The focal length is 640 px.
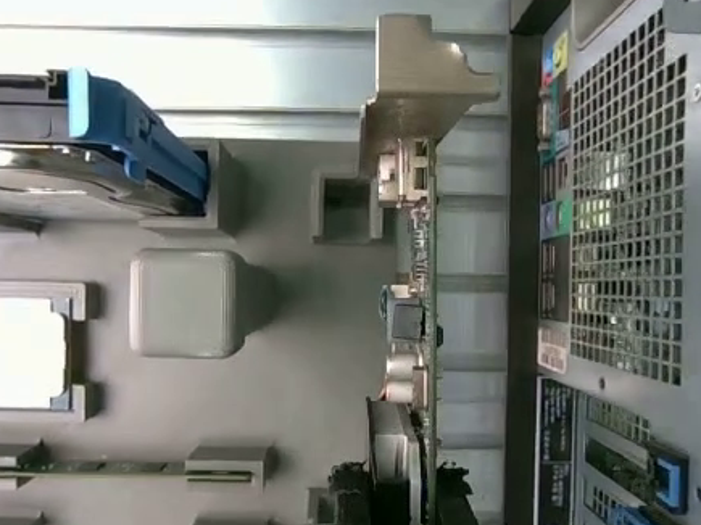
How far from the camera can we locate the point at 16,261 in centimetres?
30.4

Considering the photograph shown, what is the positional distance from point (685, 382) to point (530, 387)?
0.130m

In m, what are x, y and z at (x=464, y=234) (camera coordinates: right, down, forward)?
(0.056, -0.014, 0.312)

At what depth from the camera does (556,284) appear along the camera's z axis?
271 mm

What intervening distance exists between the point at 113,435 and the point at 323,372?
0.105m

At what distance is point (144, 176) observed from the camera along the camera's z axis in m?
0.191

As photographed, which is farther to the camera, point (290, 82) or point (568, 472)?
point (290, 82)

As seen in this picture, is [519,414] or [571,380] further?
[519,414]

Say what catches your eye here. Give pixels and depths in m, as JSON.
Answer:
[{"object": "gpu", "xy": [405, 425], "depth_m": 0.144}, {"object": "case wall", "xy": [655, 235], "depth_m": 0.188}]

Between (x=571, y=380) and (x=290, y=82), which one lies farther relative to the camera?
(x=290, y=82)

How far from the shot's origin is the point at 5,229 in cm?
28.6

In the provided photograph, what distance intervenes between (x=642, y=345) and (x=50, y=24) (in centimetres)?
30.1

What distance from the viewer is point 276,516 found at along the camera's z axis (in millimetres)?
299

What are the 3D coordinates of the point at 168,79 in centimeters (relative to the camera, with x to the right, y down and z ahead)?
(-8.8, -8.8, 31.5)

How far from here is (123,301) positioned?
0.997 feet

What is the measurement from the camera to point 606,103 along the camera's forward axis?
0.746ft

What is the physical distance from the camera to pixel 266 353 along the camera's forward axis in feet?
0.996

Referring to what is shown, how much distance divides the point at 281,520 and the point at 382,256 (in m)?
0.137
